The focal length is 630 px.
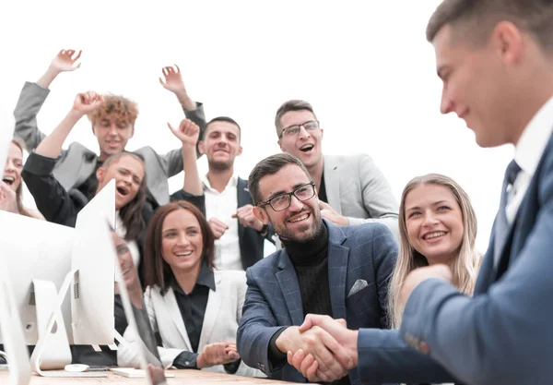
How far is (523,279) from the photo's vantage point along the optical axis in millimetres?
589

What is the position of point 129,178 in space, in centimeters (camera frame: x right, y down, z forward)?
(-66, -6, 283)

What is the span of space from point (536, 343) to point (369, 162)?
2.39 m

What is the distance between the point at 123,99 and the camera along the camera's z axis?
125 inches

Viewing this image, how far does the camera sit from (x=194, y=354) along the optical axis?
2.31 m

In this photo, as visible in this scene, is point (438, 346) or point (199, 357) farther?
point (199, 357)

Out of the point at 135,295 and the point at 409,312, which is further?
the point at 135,295

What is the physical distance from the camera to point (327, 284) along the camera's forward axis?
202 cm

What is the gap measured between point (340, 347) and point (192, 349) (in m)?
1.38

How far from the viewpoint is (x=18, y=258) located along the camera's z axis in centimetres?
149

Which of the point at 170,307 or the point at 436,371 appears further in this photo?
the point at 170,307

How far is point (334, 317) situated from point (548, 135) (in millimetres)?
1317

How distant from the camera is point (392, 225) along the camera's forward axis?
264 cm

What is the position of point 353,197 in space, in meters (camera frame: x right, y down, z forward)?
(0.35, 0.02, 2.85)

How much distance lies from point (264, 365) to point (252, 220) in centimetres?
118

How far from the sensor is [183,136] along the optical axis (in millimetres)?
3145

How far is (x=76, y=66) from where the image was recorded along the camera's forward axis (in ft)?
11.0

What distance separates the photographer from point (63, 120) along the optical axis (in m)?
2.97

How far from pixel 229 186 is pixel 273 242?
378 mm

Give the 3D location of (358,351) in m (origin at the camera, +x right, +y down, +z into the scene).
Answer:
(0.13, 0.25, 0.99)

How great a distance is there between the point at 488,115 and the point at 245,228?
2254mm

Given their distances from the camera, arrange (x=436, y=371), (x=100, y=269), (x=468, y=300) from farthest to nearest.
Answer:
(x=100, y=269)
(x=436, y=371)
(x=468, y=300)

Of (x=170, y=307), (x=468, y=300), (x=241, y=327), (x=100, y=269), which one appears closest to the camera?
(x=468, y=300)
